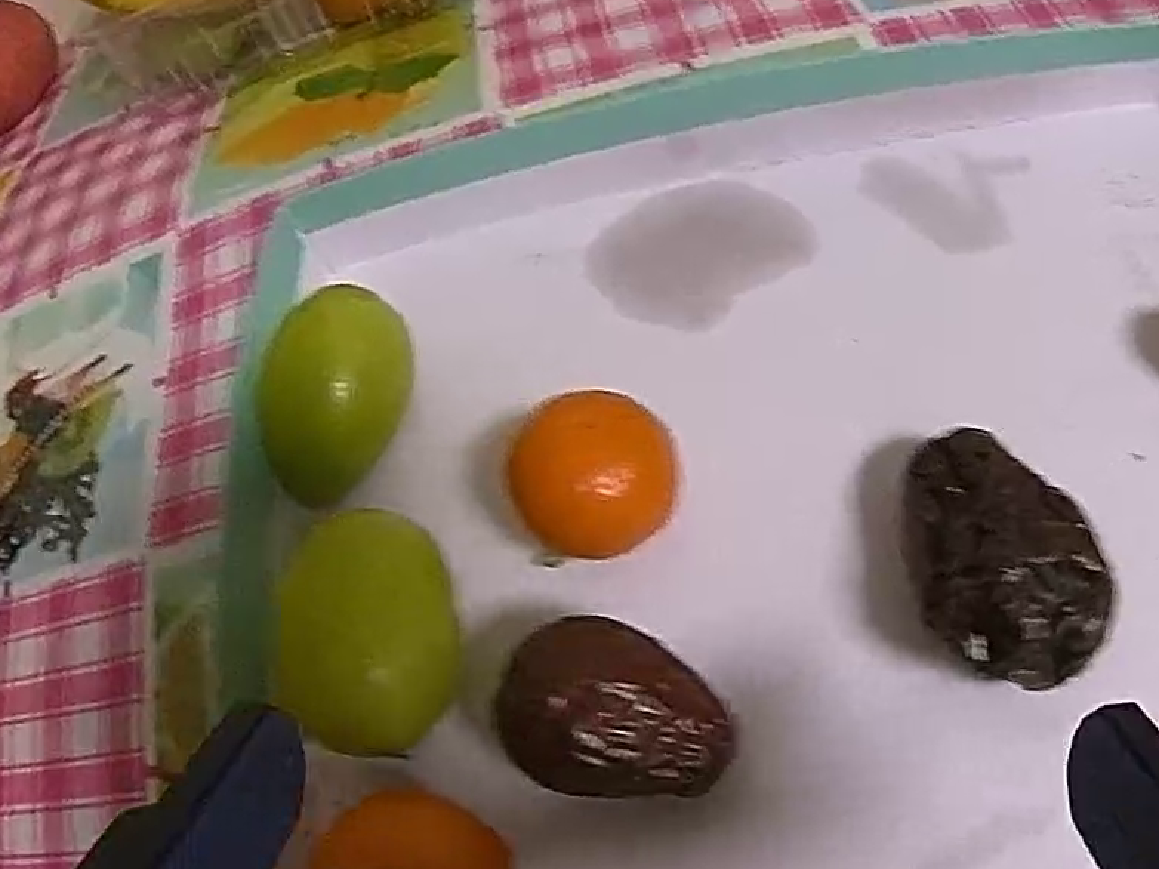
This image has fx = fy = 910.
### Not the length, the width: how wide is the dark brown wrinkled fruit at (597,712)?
41 millimeters

